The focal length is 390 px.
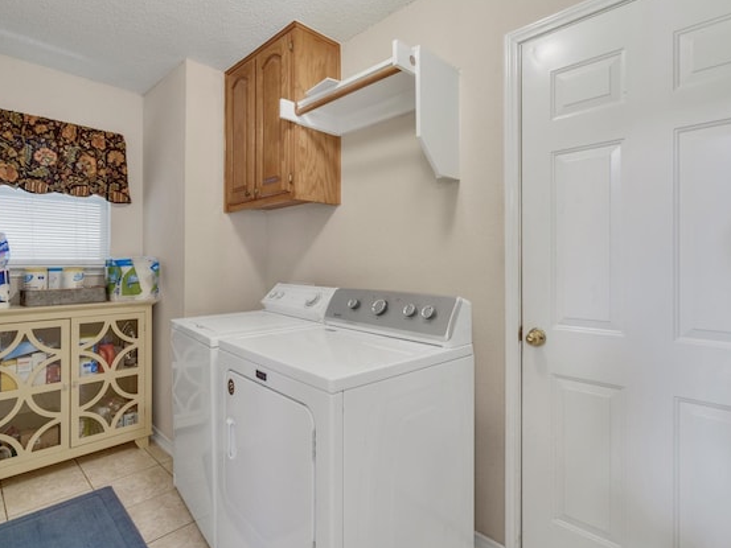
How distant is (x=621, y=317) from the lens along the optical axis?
4.25 ft

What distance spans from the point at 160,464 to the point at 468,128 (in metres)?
2.59

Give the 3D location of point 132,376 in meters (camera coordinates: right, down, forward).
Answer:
(-1.52, 0.67, 2.58)

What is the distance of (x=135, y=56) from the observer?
235 centimetres

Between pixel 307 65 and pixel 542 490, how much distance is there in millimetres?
2261

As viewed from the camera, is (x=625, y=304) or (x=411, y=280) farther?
(x=411, y=280)

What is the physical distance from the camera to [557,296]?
1.44m

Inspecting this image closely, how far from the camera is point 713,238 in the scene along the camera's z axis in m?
1.13

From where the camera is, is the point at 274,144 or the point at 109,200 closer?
the point at 274,144

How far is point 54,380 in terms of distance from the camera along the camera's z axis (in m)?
2.29

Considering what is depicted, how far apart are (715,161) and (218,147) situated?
2.48 meters

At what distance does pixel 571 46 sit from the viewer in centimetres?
138

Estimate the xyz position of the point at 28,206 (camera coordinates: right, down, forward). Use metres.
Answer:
(-2.12, -0.43, 2.49)

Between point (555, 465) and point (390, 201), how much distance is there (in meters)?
1.33

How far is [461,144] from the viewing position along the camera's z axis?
1702 mm

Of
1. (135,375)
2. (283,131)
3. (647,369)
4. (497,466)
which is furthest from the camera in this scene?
(135,375)

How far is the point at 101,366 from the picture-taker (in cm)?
246

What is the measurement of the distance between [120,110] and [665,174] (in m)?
3.21

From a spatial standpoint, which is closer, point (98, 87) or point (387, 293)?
point (387, 293)

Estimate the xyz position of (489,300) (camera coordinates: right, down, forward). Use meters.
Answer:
(0.51, 0.11, 1.61)

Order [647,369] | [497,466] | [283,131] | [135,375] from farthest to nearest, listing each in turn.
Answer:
[135,375]
[283,131]
[497,466]
[647,369]

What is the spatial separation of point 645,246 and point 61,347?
291 cm

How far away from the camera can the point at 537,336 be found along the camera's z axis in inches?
58.2
